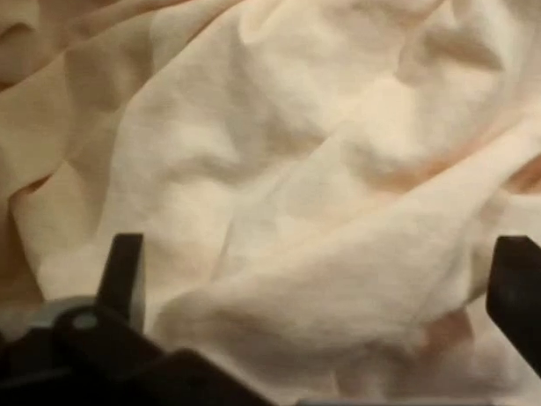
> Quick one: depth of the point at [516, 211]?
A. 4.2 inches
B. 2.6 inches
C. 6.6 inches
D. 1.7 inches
C
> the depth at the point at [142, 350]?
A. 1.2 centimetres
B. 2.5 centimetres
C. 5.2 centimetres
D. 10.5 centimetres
D
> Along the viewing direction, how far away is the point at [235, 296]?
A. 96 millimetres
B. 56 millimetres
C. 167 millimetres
C
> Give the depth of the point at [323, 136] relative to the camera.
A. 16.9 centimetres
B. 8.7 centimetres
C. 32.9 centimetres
A
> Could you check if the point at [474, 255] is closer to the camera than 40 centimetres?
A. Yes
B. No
A
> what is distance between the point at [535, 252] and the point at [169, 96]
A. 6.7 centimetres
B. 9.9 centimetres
B
